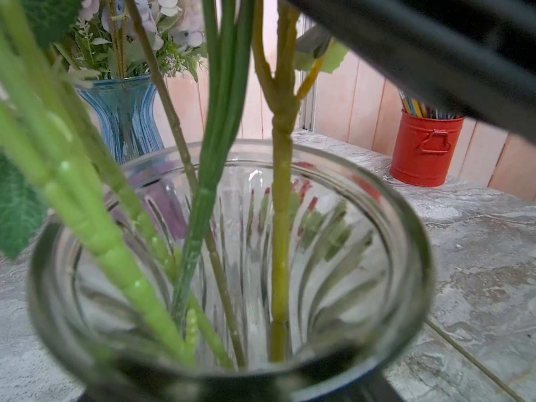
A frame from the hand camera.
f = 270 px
| wrist-cam TCP alignment to the tall vase at (121,99) | 0.120 meters left, 0.028 meters up |
| tool tip to the tall vase at (121,99) along axis | 0.224 meters |
